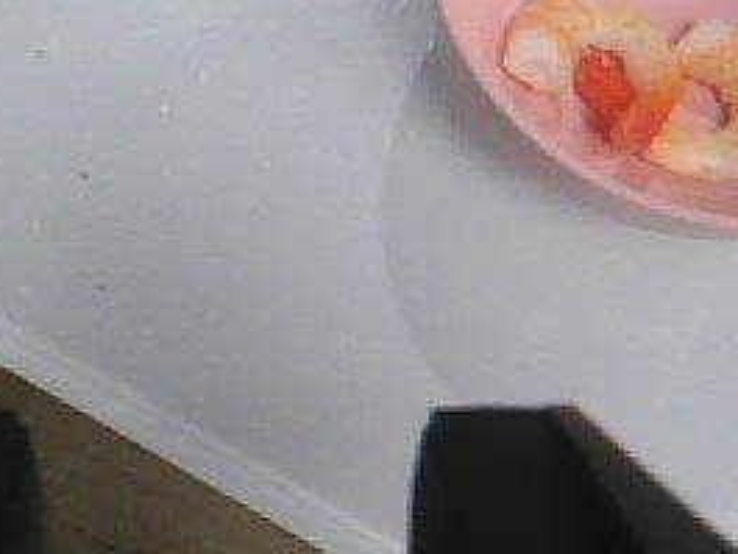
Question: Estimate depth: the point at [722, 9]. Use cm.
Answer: roughly 36.8 cm

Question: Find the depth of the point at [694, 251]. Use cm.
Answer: roughly 36.2 cm

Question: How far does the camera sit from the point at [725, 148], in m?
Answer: roughly 0.352 m

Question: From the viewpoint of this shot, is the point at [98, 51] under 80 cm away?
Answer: yes

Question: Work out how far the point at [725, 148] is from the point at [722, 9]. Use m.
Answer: roughly 0.041 m

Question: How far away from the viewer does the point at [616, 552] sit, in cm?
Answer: roughly 9.5 cm

